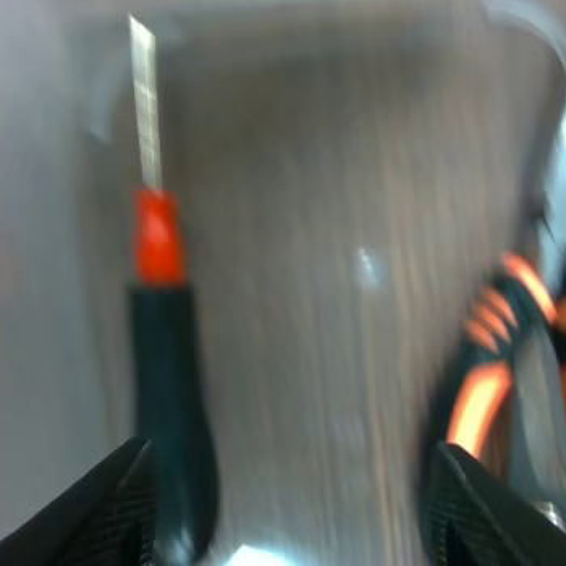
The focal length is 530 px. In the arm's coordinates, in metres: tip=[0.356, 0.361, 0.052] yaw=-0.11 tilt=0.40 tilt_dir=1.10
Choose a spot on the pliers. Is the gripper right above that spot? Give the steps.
Pliers: pixel (550, 296)
Going straight down, the gripper lands at: (263, 380)
Offset right in the picture ≈ 0.078 m
Offset up in the picture ≈ 0.027 m
Picture right, in the arm's axes = (cos(yaw), sin(yaw)) = (cos(-0.11), sin(-0.11)) = (0.994, -0.110)
Picture up, in the arm's axes = (-sin(yaw), cos(yaw)) = (0.110, 0.994)
Move = offset right × picture right + offset up × picture up = 0.078 × (0.994, -0.110) + 0.027 × (0.110, 0.994) = (0.081, 0.018) m
Goal = tip + move = (0.356, 0.361) + (0.081, 0.018) = (0.437, 0.379) m
Length of the move = √(0.081² + 0.018²) = 0.083 m
Lined up (within 0.02 m)? 0.083 ≥ 0.02, so no
